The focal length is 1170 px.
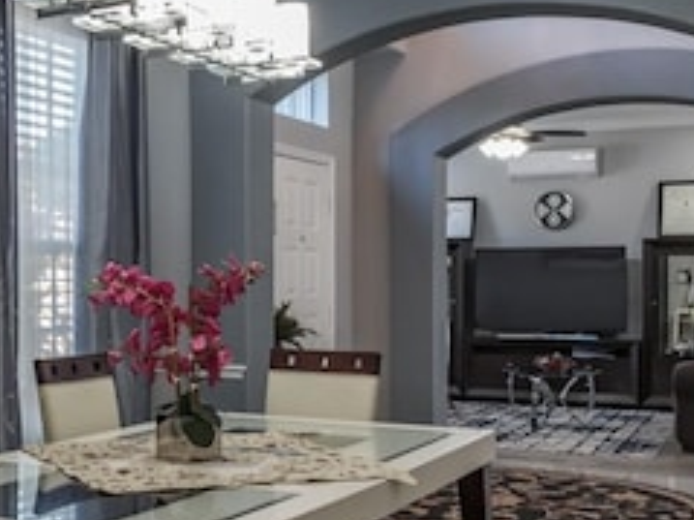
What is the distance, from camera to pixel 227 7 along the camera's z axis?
3159 mm

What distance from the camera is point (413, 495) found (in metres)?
3.11

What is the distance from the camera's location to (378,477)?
298 cm

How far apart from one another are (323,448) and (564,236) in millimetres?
9976

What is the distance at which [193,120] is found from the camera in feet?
19.0

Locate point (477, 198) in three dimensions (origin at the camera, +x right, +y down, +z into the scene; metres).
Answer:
(1.40, -0.68, 13.53)

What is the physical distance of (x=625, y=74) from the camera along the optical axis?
8.46 m

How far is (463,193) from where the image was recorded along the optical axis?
13.6 metres

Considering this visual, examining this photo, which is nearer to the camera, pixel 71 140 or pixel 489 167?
pixel 71 140

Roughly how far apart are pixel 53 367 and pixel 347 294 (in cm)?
533

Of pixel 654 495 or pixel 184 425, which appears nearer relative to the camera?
pixel 184 425

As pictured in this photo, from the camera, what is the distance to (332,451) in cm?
337

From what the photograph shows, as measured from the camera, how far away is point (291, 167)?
8109mm

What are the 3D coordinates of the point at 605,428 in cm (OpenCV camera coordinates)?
(213, 142, 1046)

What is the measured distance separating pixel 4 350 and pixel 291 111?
4019 millimetres

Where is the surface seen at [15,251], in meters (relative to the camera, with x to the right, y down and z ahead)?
(-1.34, -0.04, 4.60)

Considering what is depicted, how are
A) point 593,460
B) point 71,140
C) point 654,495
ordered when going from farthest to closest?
point 593,460 → point 654,495 → point 71,140

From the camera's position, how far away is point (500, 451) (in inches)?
350

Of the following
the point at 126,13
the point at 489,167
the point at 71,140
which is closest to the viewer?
the point at 126,13

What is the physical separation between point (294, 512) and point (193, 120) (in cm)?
352

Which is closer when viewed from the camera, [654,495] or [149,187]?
[149,187]

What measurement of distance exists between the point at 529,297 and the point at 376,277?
13.4 ft

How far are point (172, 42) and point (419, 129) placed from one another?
605 centimetres
